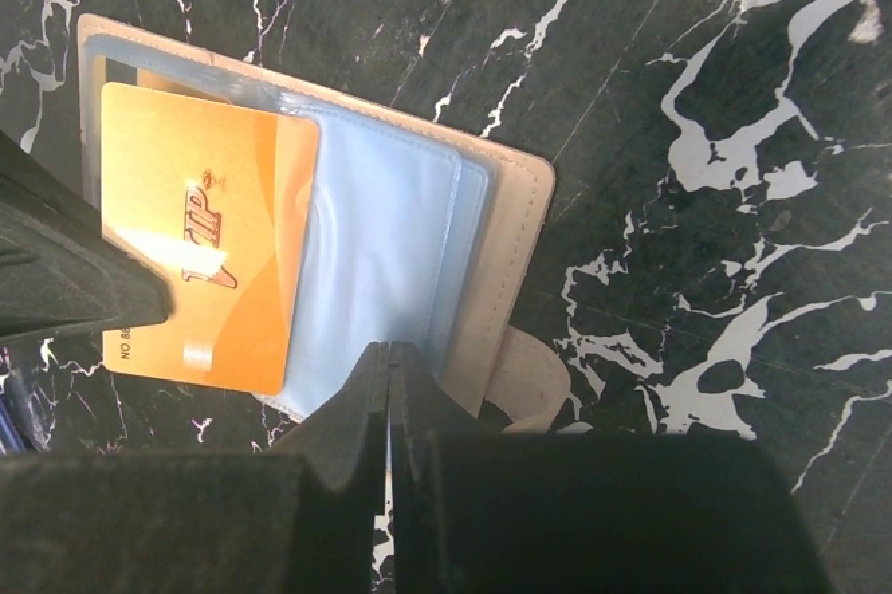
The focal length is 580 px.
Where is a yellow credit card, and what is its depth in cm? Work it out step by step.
Location: (205, 161)
Edge pixels: (103, 225), (301, 254)
Size in pixels = sqrt((301 - 103)**2 + (254 - 225)**2) = 200 px
Real size ~ 5.3 cm
Depth = focal length * real size / size in pixels = 580 * 5.3 / 200 = 15.4 cm
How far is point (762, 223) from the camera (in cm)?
10.8
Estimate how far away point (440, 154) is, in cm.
13.2
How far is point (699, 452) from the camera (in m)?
0.03
